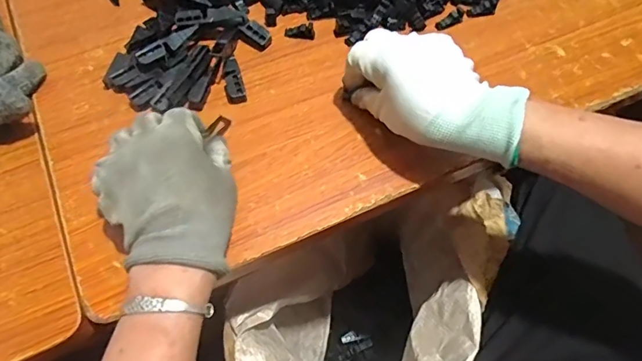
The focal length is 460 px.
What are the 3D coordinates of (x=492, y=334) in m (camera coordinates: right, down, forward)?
(0.174, 0.156, 0.462)

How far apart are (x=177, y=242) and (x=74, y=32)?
0.954 feet

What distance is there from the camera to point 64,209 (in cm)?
37.4

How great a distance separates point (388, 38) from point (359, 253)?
45.2 centimetres

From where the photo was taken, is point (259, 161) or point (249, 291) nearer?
point (259, 161)

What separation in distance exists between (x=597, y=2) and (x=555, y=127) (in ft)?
0.908

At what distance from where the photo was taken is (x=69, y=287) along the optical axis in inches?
13.70

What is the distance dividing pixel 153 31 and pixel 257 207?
0.642 ft

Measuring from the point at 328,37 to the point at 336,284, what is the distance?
14.74 inches

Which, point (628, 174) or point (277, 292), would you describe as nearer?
point (628, 174)

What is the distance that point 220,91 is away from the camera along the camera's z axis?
42.9 cm

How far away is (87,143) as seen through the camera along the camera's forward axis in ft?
1.320

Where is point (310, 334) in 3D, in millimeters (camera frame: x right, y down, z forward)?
(-16, 242, 717)

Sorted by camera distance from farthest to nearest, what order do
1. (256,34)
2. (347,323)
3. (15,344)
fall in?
(347,323) > (256,34) > (15,344)

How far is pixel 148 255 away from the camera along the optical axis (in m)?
0.299

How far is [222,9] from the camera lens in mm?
441

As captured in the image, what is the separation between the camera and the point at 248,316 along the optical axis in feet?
1.622

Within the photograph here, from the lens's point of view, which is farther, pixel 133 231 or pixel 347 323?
pixel 347 323

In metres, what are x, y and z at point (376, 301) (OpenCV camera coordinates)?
(0.094, 0.205, 0.773)

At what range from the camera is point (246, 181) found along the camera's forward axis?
0.392 m

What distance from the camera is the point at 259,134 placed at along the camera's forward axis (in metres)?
0.413

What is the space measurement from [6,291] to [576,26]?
582 millimetres

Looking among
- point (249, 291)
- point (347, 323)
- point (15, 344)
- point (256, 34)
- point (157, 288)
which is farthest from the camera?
point (347, 323)
